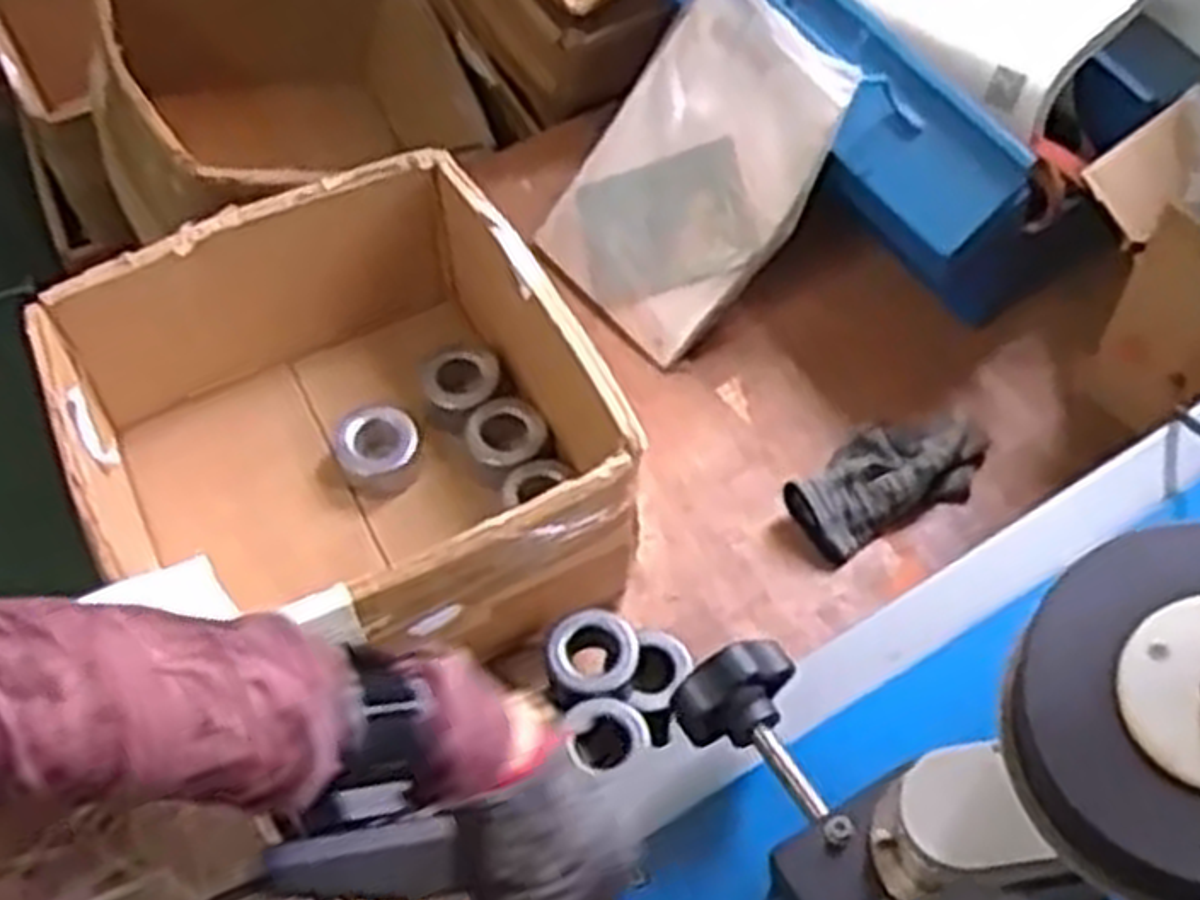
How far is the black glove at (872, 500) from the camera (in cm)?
101.9
